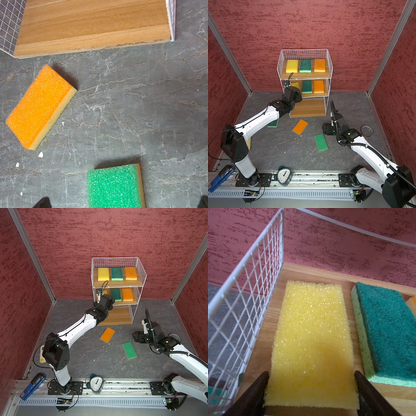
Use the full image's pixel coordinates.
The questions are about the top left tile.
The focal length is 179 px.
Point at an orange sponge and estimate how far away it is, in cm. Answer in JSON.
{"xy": [40, 106], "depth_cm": 28.3}
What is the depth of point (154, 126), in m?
0.240
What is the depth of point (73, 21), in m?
0.310
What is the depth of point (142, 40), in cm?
25.8
